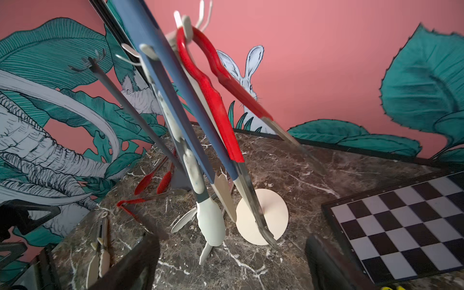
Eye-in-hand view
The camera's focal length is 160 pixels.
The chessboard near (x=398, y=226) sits 38.8 centimeters from the gripper's fingertips.
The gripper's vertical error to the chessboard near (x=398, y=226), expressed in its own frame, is 16.8 centimeters down.
